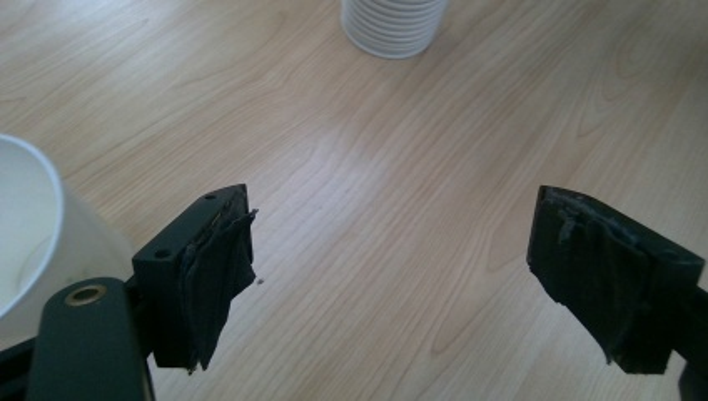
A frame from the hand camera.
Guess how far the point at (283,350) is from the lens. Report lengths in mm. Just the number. 185
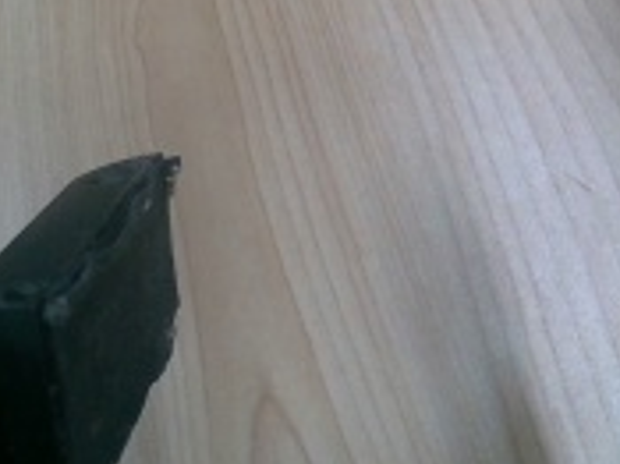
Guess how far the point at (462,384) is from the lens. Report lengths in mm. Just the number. 159
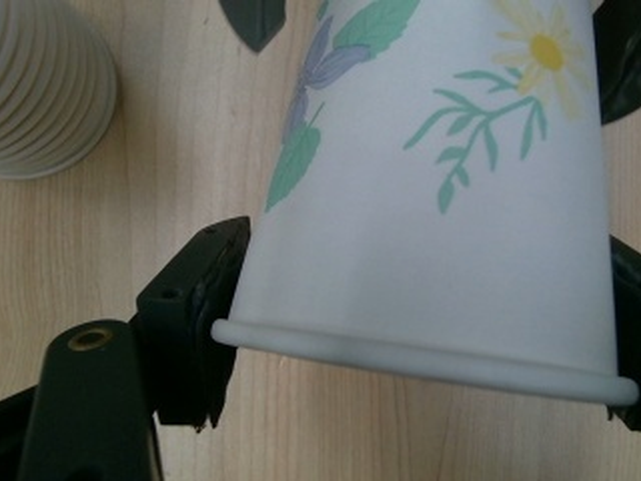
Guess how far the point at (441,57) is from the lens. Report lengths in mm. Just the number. 62
